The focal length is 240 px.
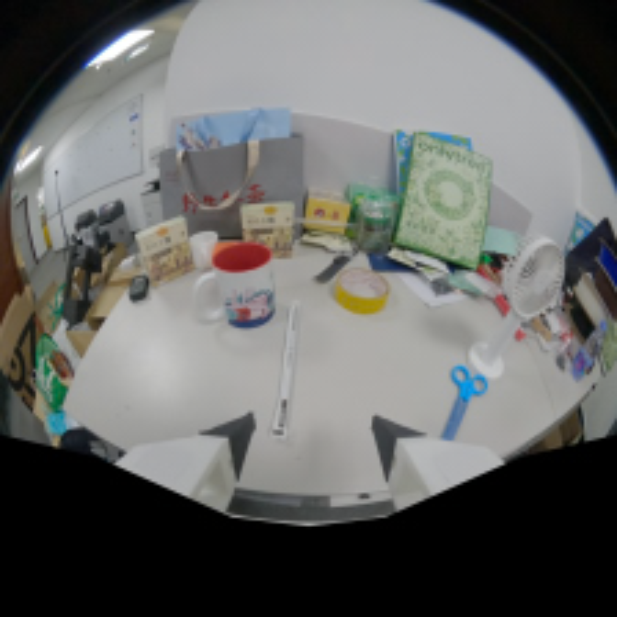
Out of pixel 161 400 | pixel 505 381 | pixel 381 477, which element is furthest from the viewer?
pixel 505 381

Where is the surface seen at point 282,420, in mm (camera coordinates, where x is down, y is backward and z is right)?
(111, -225, -27)

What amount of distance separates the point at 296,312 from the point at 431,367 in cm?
20.5

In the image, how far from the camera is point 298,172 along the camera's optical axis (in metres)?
0.430

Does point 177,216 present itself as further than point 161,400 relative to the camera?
Yes

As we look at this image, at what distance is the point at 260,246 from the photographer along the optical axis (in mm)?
316

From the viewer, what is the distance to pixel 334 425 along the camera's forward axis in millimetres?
229

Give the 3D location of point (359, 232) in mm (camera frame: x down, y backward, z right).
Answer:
(-161, -474, 105)

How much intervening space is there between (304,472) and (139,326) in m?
0.325

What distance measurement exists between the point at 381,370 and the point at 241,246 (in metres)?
0.251

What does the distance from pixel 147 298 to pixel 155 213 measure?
6.269ft

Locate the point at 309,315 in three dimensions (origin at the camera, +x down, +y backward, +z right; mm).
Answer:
(8, -354, 2)

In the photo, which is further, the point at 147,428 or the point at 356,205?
the point at 356,205

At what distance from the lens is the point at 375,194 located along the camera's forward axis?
48.5 centimetres

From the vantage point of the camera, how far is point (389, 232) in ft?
1.562

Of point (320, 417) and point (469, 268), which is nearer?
point (320, 417)

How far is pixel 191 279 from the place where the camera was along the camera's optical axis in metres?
0.416

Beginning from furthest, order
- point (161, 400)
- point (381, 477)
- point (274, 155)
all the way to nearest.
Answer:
point (274, 155)
point (161, 400)
point (381, 477)

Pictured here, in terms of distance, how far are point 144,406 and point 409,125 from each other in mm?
760

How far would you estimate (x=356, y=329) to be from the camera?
0.337 metres

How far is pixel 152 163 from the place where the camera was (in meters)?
1.485

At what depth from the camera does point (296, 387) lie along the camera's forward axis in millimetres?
264

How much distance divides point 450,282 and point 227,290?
1.324ft
